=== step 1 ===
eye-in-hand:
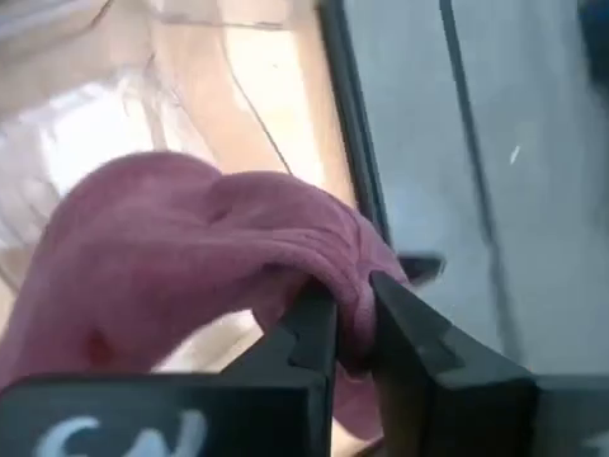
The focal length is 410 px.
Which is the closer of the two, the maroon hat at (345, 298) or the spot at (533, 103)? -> The maroon hat at (345, 298).
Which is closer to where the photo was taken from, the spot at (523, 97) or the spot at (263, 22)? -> The spot at (263, 22).
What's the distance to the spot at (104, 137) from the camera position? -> Approx. 30.0 centimeters.
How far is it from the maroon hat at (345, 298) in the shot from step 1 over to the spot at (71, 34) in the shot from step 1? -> Approx. 30.7 centimeters.
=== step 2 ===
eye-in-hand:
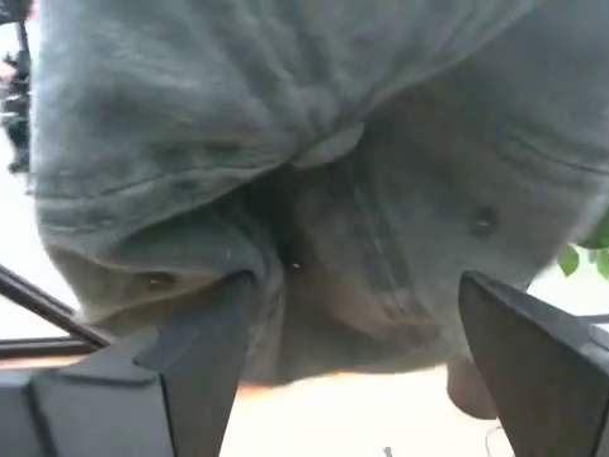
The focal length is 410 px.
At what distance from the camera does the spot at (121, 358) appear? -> Approx. 6.3 centimeters.
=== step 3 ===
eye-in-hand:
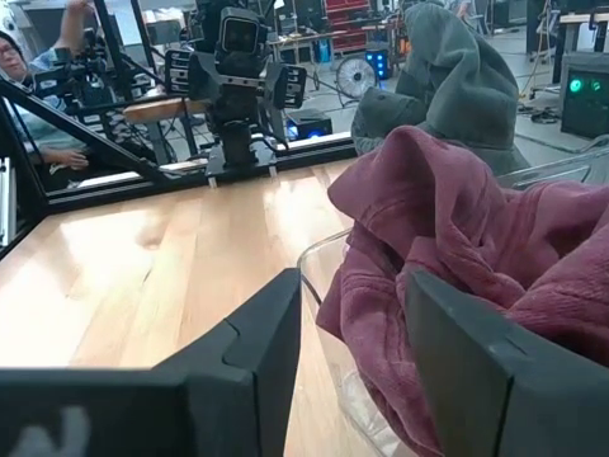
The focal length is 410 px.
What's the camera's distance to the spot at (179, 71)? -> Approx. 52.5 centimeters.
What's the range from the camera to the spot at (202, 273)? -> Approx. 46.1 centimeters.
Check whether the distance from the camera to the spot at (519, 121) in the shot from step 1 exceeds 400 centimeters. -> No.
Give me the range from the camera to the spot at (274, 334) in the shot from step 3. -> Approx. 7.1 centimeters.
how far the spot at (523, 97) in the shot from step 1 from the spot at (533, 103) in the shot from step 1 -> Approx. 8.5 centimeters.
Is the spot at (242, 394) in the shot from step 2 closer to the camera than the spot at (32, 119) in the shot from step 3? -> Yes.
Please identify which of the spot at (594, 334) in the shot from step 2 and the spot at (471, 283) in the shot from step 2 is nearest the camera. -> The spot at (594, 334) in the shot from step 2.
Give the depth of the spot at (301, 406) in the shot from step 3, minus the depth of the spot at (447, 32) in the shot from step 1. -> -143.1 centimeters.
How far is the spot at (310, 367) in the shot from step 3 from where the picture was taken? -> Approx. 30.1 centimeters.
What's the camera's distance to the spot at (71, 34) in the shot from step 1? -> Approx. 29.1 centimeters.
